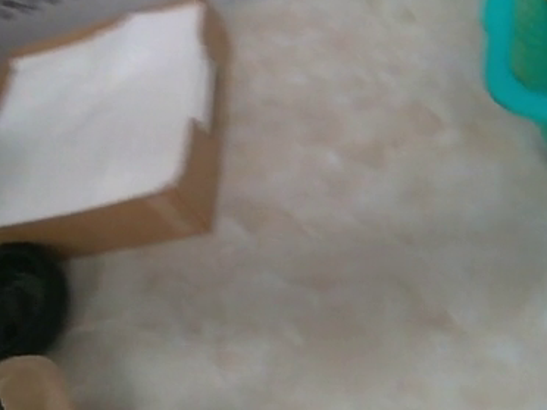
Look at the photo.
Operator: Give the 3D distance separating the napkin box @ (99, 128) and the spot at pixel (390, 262). I need it in metres.
Robot: 0.246 m
Operator: Is it more than 0.5 m from the camera to the spot at pixel (206, 316)? (Y/N)
Robot: N
Operator: Is the spot at pixel (390, 262) nearer the camera than the spot at pixel (49, 238), or is it the reverse?
Robot: The spot at pixel (390, 262)
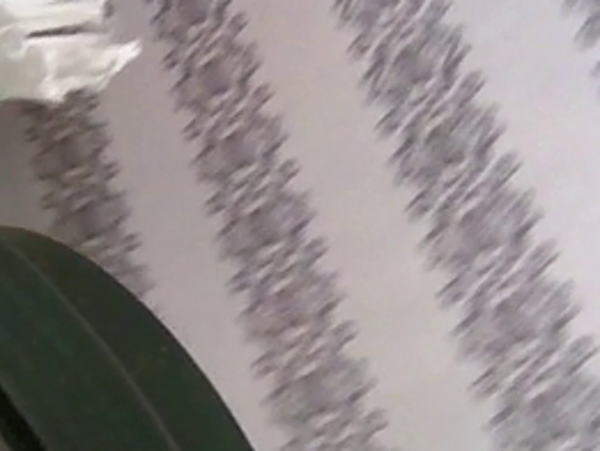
Operator: Give the 3D distance separating the spot at pixel (21, 173) and the spot at pixel (458, 433). I need it in metres.
Robot: 0.390 m
Operator: Is it more than 0.3 m from the camera to the spot at pixel (458, 433)? (Y/N)
Robot: Y
Operator: Is the spot at pixel (562, 410) nearer the camera than the spot at pixel (210, 72), or is it the reverse?
Robot: The spot at pixel (562, 410)
